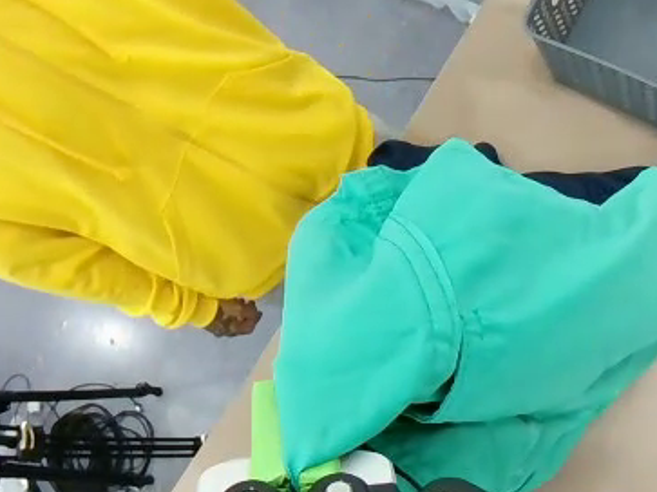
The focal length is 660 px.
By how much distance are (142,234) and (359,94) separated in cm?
136.2

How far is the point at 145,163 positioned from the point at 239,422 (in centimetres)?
38.5

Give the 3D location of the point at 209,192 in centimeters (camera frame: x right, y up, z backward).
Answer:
(-14.4, 6.4, -77.8)

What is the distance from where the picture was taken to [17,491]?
2100 millimetres

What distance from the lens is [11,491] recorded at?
2.112 meters

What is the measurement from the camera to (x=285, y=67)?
0.830 metres

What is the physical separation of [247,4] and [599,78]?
185.4 cm

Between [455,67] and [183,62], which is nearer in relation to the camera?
[183,62]

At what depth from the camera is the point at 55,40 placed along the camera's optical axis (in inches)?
24.34

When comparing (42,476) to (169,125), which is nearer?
(169,125)

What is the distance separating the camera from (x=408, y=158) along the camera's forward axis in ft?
2.705

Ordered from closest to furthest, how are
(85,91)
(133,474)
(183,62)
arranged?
(85,91) < (183,62) < (133,474)

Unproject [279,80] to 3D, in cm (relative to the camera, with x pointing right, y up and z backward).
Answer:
(-6.2, 21.3, -82.2)

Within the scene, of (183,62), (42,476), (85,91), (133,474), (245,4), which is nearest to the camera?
(85,91)

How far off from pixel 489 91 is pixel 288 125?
266mm

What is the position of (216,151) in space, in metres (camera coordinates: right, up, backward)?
(-0.135, 0.115, -0.777)

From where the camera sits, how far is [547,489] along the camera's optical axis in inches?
26.71

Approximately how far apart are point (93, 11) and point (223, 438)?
586mm

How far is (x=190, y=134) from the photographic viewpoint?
29.50 inches

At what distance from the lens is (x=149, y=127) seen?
2.341 feet

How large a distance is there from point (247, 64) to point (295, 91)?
0.089 meters

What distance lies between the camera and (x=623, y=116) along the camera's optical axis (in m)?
0.731
